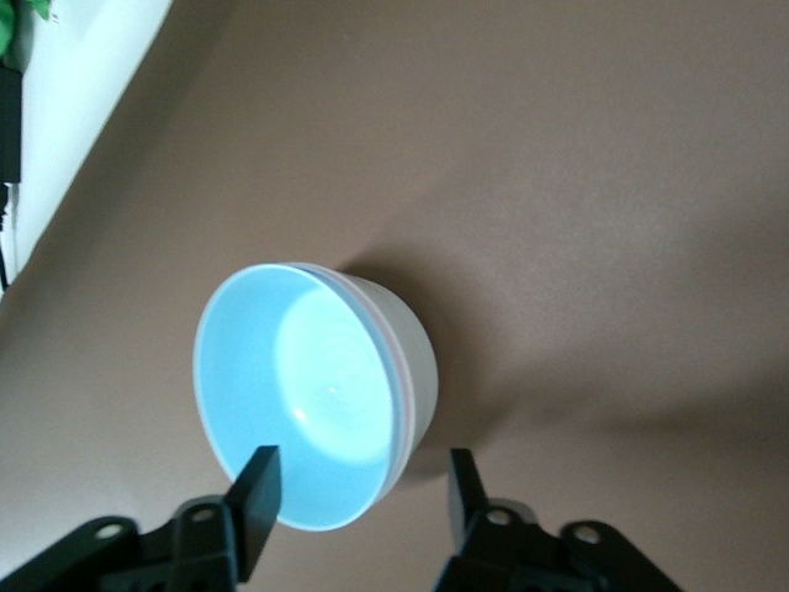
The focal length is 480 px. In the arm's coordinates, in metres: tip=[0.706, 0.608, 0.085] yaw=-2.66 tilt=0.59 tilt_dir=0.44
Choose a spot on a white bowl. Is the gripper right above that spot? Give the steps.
White bowl: at (414, 369)
Spot straight below the gripper: (473, 403)
Gap right in the picture ≈ -0.013 m
Gap up in the picture ≈ 0.023 m
Picture right, in the arm's axes = (cos(yaw), sin(yaw)) = (cos(-2.66), sin(-2.66)) = (-0.886, -0.463)
Picture up, in the arm's axes = (-sin(yaw), cos(yaw)) = (0.463, -0.886)
Move = gap right * picture right + gap up * picture up = -0.013 * (-0.886, -0.463) + 0.023 * (0.463, -0.886) = (0.022, -0.014) m
Target = tip + move = (0.706, 0.608) + (0.022, -0.014) = (0.728, 0.594) m
Length of the move = sqrt(0.022^2 + (-0.014)^2) = 0.026 m
Lined up (within 0.02 m)? 0.026 >= 0.02, so no
